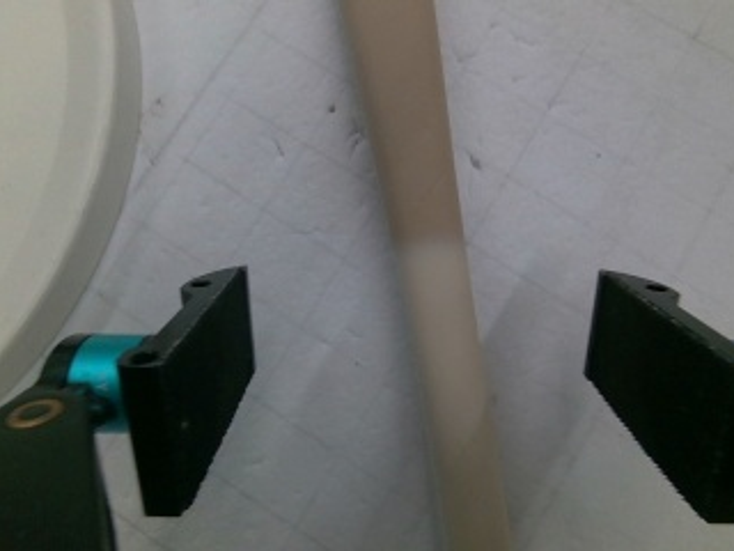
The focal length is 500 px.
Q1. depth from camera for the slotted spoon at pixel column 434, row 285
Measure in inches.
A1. Around 5 inches

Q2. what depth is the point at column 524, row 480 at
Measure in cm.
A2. Around 12 centimetres

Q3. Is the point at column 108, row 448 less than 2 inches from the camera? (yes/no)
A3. No

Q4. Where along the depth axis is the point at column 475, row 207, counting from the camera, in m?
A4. Around 0.12 metres

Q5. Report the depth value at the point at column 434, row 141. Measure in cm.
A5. Around 12 centimetres

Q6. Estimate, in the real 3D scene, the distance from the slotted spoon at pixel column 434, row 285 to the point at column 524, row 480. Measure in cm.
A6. Around 5 centimetres

